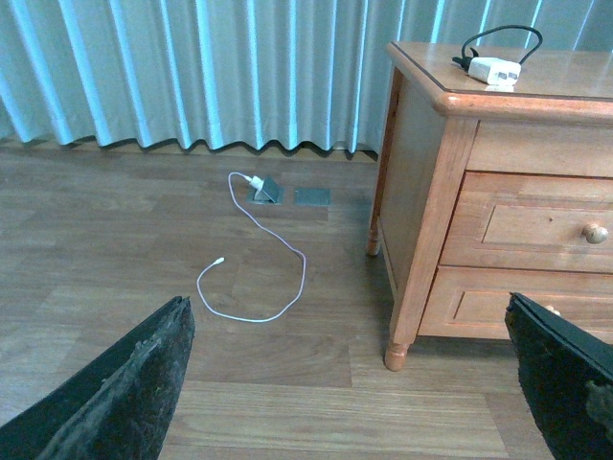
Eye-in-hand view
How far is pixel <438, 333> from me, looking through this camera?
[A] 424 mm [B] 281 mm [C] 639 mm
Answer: [C]
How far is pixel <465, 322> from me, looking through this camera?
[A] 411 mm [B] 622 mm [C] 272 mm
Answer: [B]
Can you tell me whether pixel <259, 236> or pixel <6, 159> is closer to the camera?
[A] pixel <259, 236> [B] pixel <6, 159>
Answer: [A]
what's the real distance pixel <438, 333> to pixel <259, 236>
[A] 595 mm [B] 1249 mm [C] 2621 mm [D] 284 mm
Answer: [A]
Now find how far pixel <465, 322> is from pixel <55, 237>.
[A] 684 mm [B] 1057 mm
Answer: [B]
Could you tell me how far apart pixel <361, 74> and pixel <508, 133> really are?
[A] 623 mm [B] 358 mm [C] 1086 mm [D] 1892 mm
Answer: [C]
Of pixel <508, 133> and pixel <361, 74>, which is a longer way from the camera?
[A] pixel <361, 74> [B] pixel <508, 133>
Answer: [A]
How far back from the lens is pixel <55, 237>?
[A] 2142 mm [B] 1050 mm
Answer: [B]
